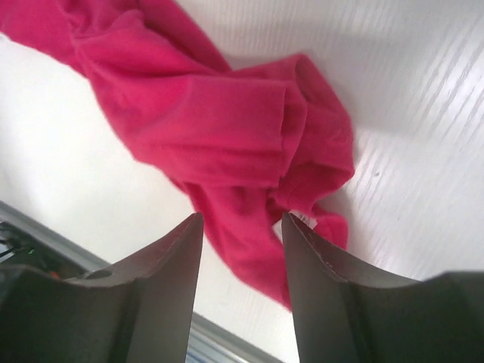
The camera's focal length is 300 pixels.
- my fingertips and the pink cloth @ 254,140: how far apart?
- The gap is 6cm.
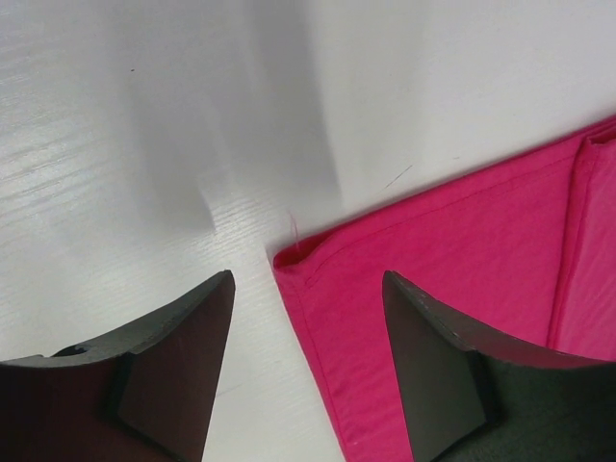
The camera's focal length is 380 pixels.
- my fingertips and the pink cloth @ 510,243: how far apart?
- The gap is 16cm.
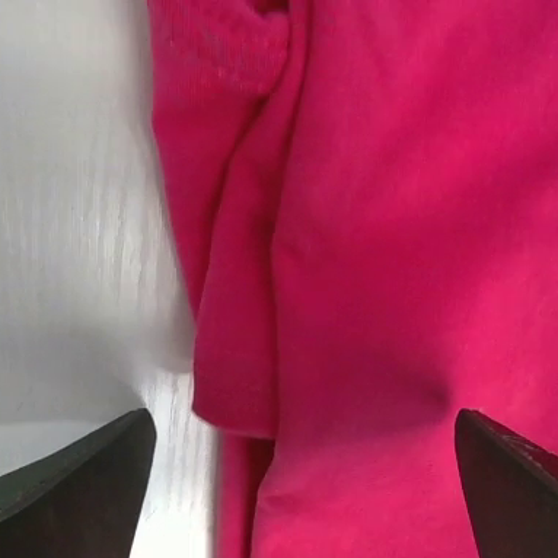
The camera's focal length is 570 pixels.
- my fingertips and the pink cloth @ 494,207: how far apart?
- The gap is 8cm.
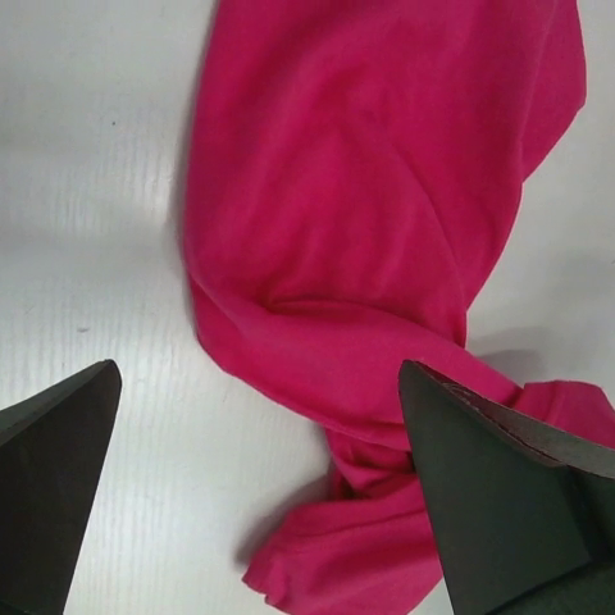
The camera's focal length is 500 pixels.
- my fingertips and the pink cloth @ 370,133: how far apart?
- The gap is 14cm.
